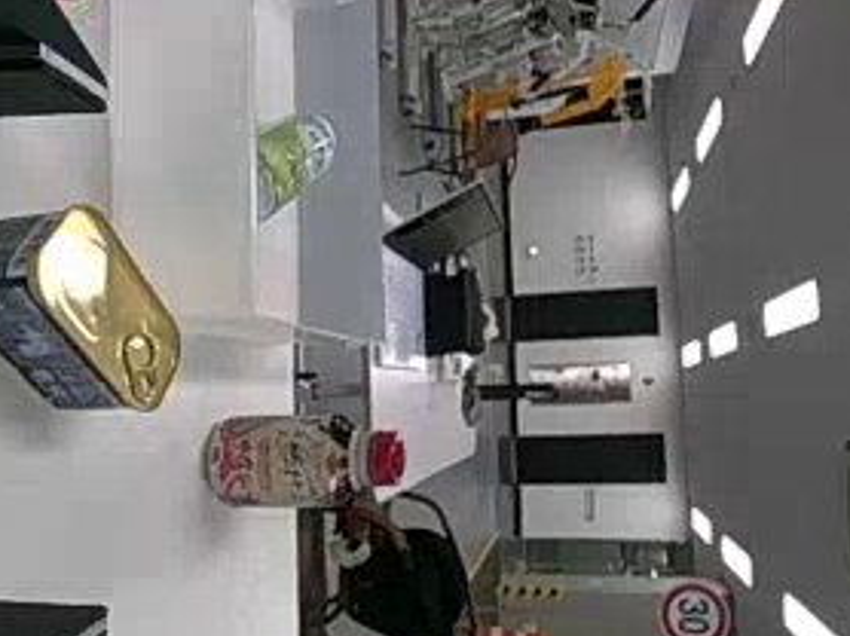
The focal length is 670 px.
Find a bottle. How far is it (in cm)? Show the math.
Location: (282, 460)
Edge pixels: (203, 461), (405, 461)
Span in the image = 405 − 203 = 202 px
Physical span ≈ 14.0 cm
Depth = focal length × physical span / span in the image = 670 × 14.0 / 202 = 46.4 cm
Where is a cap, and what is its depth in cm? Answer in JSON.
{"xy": [383, 441], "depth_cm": 45.9}
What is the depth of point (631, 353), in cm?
810.3
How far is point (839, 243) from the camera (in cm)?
397.2
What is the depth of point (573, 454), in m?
8.35
